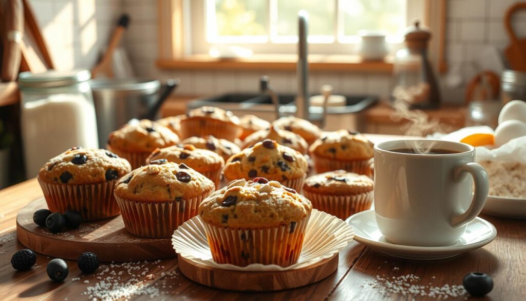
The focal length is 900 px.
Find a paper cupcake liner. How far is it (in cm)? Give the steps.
Position in the image: (312, 250)
Edges: (174, 247), (351, 239)
Size in the image = √((351 - 174)² + (247 - 239)²) = 177 px
True size ≈ 14.8 cm
Depth = focal length × true size / size in the image = 900 × 14.8 / 177 = 75.3 cm
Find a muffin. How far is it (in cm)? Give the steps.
Position in the image: (256, 223)
Edges: (201, 218), (306, 224)
Size in the image = √((306 - 201)² + (224 - 218)²) = 105 px
True size ≈ 8.4 cm
Depth = focal length × true size / size in the image = 900 × 8.4 / 105 = 72.0 cm
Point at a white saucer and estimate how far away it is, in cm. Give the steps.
Position in the image: (383, 246)
Edges: (355, 236), (490, 241)
Size in the image = √((490 - 355)² + (241 - 236)²) = 135 px
True size ≈ 11.4 cm
Depth = focal length × true size / size in the image = 900 × 11.4 / 135 = 76.0 cm
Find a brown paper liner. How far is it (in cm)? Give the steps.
Position in the image: (256, 244)
Edges: (210, 245), (302, 243)
Size in the image = √((302 - 210)² + (245 - 243)²) = 92 px
True size ≈ 7.3 cm
Depth = focal length × true size / size in the image = 900 × 7.3 / 92 = 71.4 cm
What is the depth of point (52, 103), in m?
1.227
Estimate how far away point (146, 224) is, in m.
0.795
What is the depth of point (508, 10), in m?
1.708
